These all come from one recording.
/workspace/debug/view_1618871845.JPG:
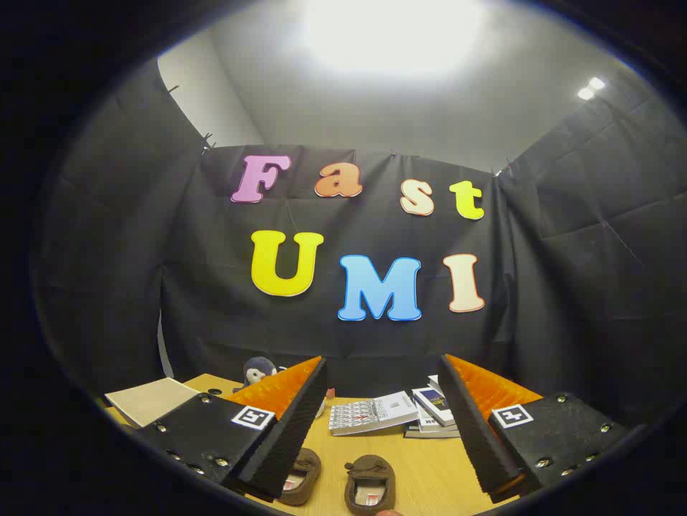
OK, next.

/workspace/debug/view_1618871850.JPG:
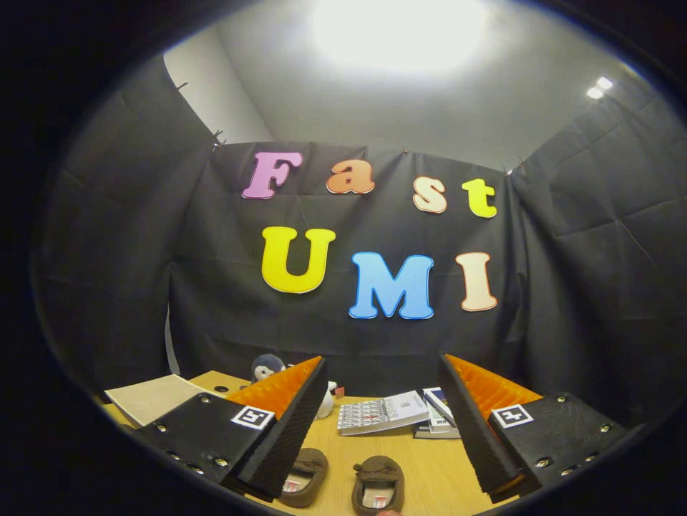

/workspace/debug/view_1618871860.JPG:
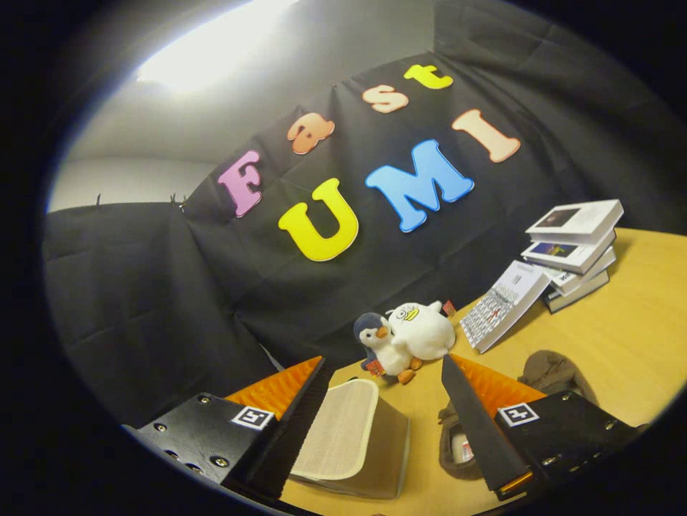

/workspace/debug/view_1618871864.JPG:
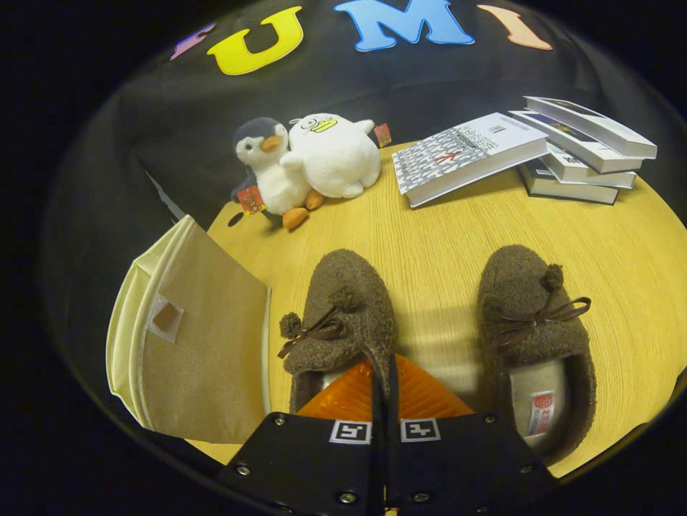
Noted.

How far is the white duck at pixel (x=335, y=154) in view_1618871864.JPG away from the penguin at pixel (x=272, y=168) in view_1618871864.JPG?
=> 0.112 metres
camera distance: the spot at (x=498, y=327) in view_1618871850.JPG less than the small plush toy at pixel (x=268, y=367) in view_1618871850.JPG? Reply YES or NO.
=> NO
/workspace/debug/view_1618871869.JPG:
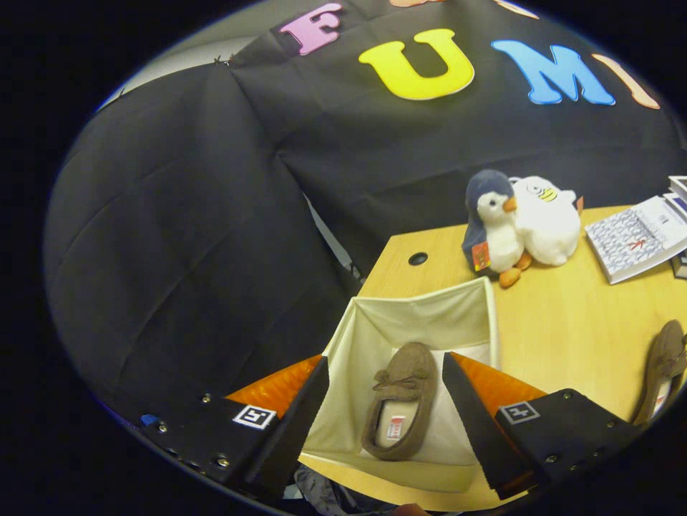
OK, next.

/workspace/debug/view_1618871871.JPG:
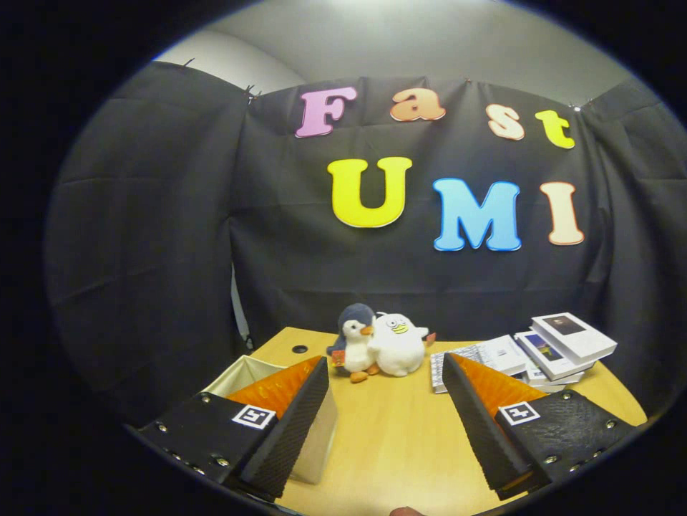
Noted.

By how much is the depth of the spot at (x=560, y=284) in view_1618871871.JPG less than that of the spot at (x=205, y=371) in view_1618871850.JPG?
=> 0.180 metres
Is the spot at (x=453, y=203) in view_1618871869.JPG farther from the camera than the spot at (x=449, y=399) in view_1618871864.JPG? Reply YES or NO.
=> YES
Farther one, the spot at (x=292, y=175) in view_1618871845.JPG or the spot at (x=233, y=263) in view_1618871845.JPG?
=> the spot at (x=292, y=175) in view_1618871845.JPG
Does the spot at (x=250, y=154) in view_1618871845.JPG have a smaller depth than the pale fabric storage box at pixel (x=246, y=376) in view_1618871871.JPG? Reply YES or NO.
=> NO
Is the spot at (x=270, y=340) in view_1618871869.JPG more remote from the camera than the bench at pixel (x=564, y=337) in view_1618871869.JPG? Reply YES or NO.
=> YES
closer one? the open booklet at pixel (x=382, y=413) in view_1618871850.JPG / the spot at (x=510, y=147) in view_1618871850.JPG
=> the open booklet at pixel (x=382, y=413) in view_1618871850.JPG
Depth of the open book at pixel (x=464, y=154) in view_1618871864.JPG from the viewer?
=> 0.276 metres
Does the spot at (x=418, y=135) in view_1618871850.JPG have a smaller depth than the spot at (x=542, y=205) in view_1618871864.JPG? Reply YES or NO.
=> NO
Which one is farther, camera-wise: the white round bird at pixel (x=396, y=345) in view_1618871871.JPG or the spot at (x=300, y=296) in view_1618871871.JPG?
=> the spot at (x=300, y=296) in view_1618871871.JPG
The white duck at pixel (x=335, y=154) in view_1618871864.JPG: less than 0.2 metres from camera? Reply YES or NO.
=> NO
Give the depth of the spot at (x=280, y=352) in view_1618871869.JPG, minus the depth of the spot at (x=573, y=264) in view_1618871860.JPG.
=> 0.535 metres
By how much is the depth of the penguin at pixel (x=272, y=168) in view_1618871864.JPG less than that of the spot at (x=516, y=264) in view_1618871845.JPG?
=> 0.521 metres
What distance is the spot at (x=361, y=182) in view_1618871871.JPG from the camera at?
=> 0.881 metres
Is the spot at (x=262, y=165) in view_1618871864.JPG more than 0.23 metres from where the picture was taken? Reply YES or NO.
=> YES
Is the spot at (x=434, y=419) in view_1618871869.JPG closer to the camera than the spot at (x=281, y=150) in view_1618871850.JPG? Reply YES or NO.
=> YES
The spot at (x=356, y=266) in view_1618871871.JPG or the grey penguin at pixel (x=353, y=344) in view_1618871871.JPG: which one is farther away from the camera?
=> the spot at (x=356, y=266) in view_1618871871.JPG
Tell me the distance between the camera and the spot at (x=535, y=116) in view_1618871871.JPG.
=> 0.606 metres
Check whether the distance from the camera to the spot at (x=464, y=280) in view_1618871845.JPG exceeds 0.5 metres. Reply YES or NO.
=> YES
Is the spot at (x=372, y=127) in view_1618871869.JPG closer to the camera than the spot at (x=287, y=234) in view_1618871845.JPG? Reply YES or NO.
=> YES
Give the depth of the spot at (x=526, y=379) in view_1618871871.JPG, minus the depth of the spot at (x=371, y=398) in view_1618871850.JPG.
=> -0.318 metres
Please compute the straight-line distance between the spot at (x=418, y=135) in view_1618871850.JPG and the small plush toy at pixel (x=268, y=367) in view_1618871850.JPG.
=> 2.785 metres
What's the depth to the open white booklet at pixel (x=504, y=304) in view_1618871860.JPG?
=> 0.433 metres
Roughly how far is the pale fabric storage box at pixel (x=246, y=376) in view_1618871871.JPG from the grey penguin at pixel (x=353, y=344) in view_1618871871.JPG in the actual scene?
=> 0.285 metres
